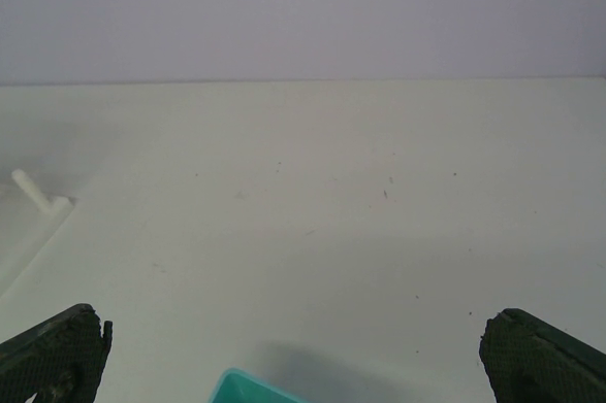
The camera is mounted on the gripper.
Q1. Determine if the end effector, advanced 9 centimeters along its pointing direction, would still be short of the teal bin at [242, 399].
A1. yes

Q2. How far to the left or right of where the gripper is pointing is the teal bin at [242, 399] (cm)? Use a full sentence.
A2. Relative to the jaws, the side-to-side position of the teal bin at [242, 399] is 3 centimeters to the left.

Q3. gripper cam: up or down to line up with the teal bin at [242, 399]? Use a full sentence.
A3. To be aimed dead at the teal bin at [242, 399], I should move in my camera view down.

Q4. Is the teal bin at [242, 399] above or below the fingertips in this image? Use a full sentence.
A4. The teal bin at [242, 399] appears below the fingertips in the image.

